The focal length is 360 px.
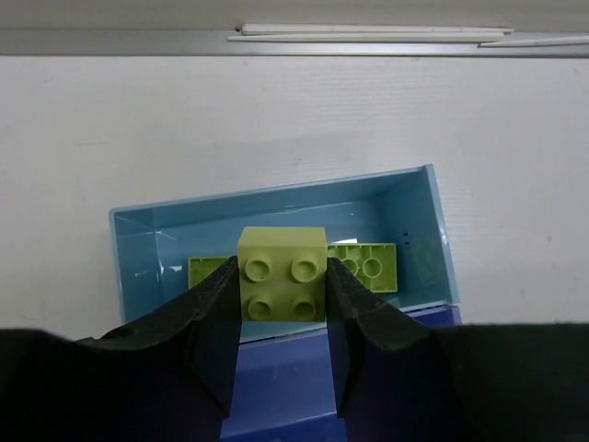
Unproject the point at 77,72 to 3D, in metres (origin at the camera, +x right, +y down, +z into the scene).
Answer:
(-0.155, -0.109, 0.251)

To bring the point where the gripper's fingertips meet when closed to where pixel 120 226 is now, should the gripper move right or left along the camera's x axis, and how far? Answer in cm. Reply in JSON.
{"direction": "left", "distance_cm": 8.2}

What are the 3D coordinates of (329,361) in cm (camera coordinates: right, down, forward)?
(2.2, 9.2, 24.4)

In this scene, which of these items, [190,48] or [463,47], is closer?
[190,48]

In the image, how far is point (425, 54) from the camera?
287mm

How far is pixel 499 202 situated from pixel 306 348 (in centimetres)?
18.2

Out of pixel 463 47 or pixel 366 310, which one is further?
pixel 463 47

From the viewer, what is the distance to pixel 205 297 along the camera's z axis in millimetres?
100

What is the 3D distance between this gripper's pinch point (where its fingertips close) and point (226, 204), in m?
0.07

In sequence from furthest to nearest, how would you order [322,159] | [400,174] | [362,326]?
[322,159] > [400,174] > [362,326]

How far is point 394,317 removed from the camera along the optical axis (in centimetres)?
8.4

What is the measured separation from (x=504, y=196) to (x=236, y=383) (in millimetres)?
238

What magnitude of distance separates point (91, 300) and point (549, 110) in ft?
1.22

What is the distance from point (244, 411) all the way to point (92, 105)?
0.765 feet

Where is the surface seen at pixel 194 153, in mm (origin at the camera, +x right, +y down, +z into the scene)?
(-72, -51, 253)

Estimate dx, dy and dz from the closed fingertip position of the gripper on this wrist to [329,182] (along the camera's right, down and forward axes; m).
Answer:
(0.023, -0.039, 0.040)

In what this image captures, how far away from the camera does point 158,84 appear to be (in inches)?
10.08

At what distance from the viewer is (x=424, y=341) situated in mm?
41

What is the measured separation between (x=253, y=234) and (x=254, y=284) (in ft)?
0.06

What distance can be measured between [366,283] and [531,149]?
17.7cm

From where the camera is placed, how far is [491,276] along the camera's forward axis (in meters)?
0.27

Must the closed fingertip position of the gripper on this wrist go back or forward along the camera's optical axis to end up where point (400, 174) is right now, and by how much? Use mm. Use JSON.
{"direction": "forward", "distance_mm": 45}

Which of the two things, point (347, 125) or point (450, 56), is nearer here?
point (347, 125)

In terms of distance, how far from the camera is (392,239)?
245mm

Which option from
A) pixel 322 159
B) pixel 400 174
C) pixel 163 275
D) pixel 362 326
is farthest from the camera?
pixel 322 159

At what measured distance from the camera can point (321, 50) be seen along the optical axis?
28.1cm

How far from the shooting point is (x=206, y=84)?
0.852ft
